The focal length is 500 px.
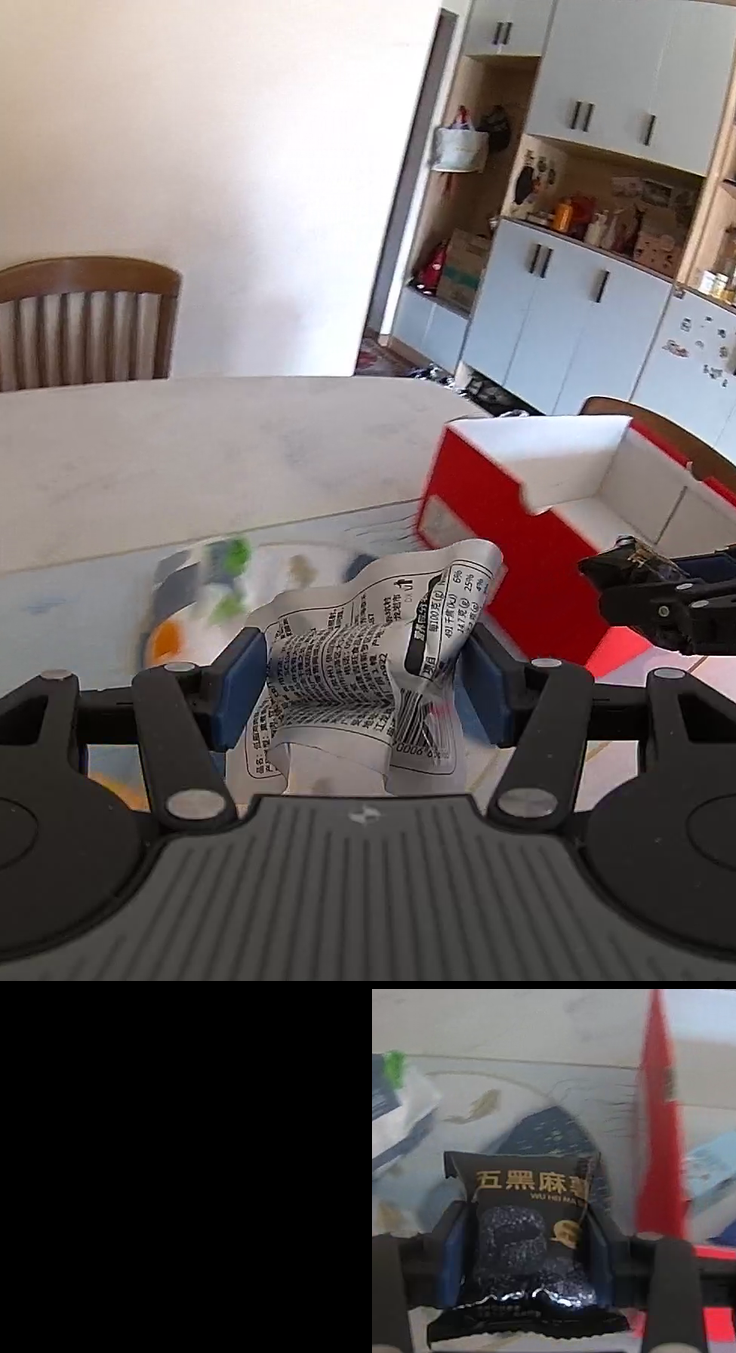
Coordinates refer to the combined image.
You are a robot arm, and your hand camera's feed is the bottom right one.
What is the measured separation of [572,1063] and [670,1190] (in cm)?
23.2

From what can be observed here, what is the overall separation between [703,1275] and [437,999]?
0.476m

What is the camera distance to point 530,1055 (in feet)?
1.453

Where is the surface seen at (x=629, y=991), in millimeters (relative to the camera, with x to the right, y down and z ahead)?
(84, -193, 519)

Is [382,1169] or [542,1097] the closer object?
[382,1169]

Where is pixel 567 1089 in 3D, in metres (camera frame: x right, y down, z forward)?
(0.011, -0.068, 0.416)

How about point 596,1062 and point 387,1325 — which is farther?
point 596,1062

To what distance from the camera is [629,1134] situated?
0.387m

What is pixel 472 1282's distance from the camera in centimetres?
11.8

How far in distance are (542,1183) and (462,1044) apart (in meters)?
0.345

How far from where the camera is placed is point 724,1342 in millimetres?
253

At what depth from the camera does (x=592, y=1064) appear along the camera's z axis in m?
0.438

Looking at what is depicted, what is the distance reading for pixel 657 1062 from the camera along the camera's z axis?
308mm

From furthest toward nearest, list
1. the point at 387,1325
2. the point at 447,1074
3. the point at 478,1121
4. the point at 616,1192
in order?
the point at 447,1074, the point at 478,1121, the point at 616,1192, the point at 387,1325

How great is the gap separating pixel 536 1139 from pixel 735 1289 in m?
0.298

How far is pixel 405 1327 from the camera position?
0.221 ft

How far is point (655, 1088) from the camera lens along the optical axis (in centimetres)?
30.8
